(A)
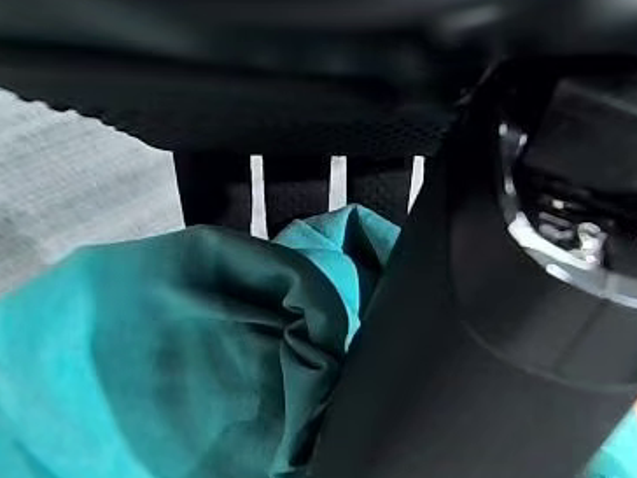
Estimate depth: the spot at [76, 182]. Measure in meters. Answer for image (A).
about 0.576 metres

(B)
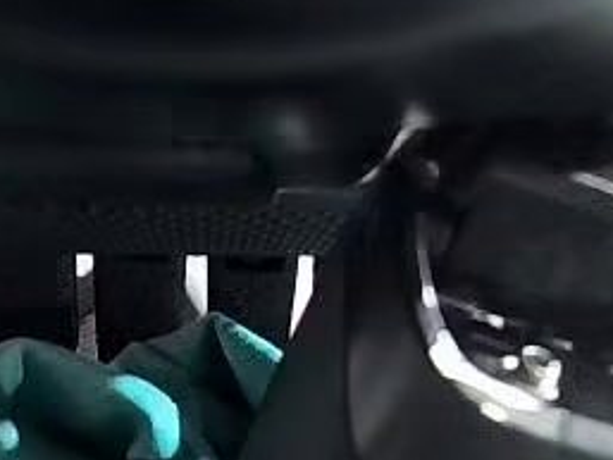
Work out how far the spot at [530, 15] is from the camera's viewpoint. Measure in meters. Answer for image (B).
about 0.057 metres

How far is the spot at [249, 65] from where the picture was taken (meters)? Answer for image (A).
about 0.060 metres

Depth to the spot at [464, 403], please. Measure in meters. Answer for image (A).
about 0.061 metres

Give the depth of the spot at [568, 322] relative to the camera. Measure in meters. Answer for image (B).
about 0.065 metres

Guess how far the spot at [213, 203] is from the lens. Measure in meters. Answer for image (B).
about 0.072 metres

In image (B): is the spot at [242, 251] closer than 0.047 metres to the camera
nope

